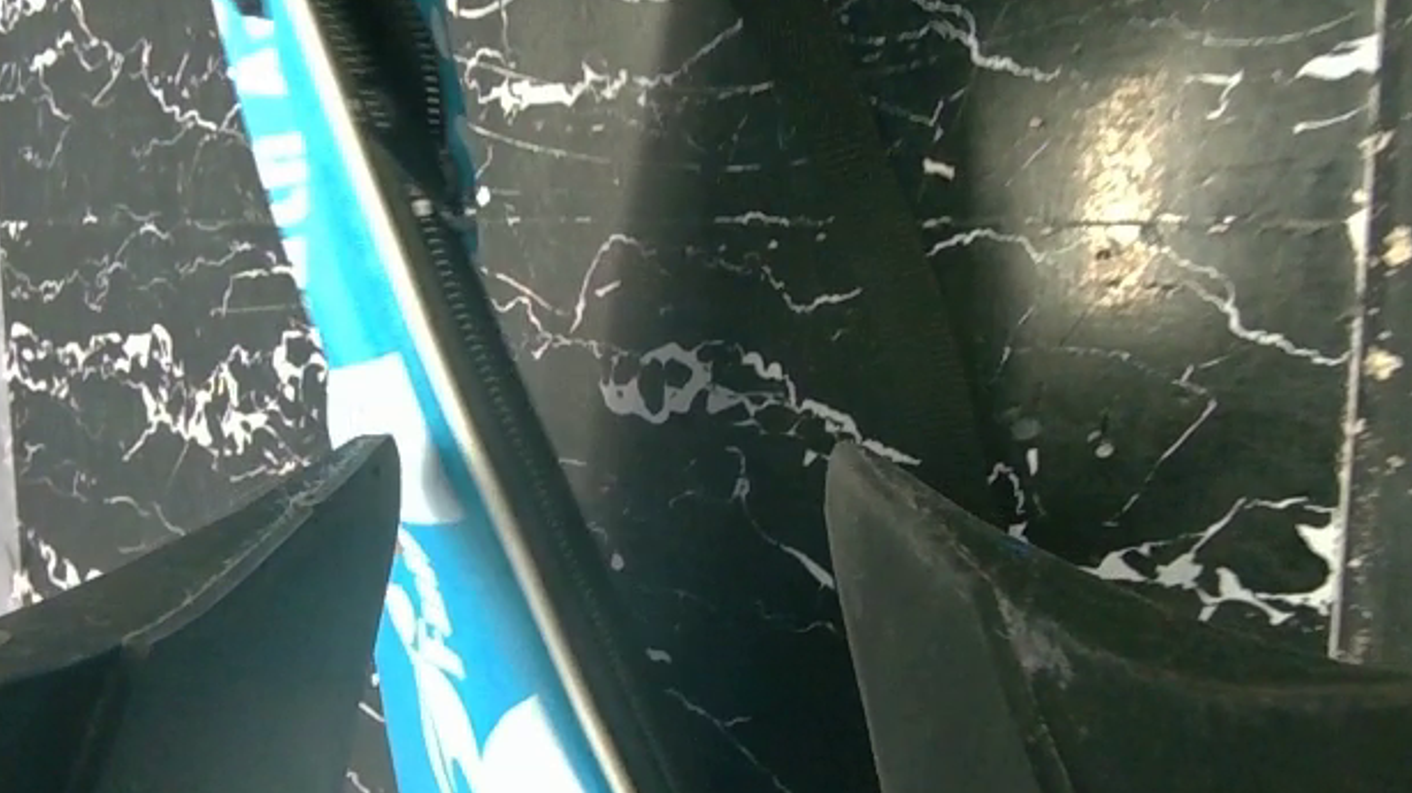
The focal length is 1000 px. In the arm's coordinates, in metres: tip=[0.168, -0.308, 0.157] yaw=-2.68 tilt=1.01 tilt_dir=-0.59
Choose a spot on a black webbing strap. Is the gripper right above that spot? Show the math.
Black webbing strap: pixel (909, 407)
Going straight down, the gripper lands at: (949, 390)
Gap right in the image ≈ -0.011 m
Gap up in the image ≈ -0.004 m
Image right, in the arm's axes = (cos(yaw), sin(yaw)) = (cos(-2.68), sin(-2.68)) = (-0.895, -0.445)
Image up, in the arm's axes = (-sin(yaw), cos(yaw)) = (0.445, -0.895)
Move = gap right × image right + gap up × image up = -0.011 × (-0.895, -0.445) + (-0.004) × (0.445, -0.895) = (0.008, 0.008) m
Goal = tip + move = (0.168, -0.308) + (0.008, 0.008) = (0.176, -0.300) m
Distance to move = √(0.008² + 0.008²) = 0.011 m
Lined up (within 0.02 m)? 0.011 < 0.02, so yes
